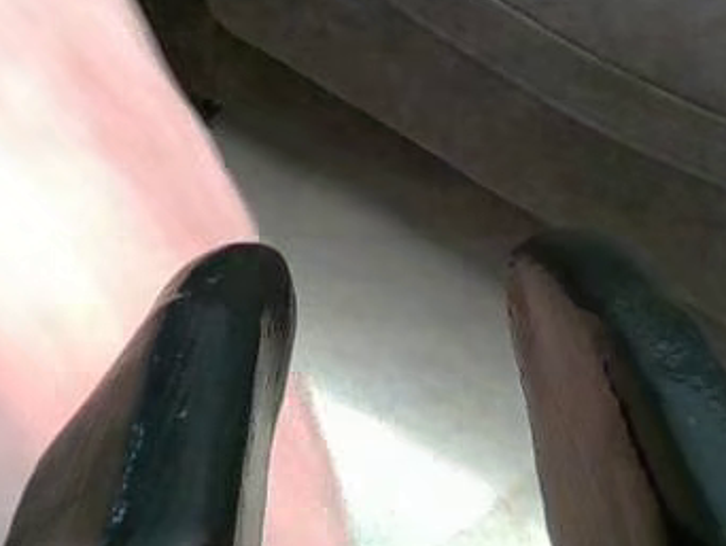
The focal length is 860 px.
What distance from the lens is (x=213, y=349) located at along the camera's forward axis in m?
0.071

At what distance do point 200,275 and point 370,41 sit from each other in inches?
18.42

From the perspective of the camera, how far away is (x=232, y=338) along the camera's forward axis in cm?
7.3

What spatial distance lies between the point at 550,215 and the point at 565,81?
121 millimetres

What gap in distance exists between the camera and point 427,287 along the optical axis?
82.7 cm

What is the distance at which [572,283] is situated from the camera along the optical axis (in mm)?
82

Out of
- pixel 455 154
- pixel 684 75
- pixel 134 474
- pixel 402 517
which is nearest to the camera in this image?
pixel 134 474

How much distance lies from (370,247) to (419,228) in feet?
0.169

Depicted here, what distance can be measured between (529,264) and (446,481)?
69.1 cm

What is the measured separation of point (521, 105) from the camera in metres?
0.517

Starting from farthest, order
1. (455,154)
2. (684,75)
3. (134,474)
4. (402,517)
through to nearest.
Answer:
(402,517) → (455,154) → (684,75) → (134,474)

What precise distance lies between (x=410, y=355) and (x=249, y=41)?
12.97 inches

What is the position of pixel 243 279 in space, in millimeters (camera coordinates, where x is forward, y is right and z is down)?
(83, -12, 0)

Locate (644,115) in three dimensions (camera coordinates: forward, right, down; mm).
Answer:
(490, 160, -91)

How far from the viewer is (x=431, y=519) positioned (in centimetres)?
74.4

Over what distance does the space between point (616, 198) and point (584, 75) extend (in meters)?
0.094

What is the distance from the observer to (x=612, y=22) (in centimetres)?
46.7

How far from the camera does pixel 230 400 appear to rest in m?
0.067

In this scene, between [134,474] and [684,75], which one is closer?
[134,474]

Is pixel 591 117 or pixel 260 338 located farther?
pixel 591 117

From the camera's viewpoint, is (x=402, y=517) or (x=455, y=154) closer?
(x=455, y=154)

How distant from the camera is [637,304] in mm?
76

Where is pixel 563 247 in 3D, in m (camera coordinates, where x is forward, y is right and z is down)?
(0.088, 0.020, -0.003)
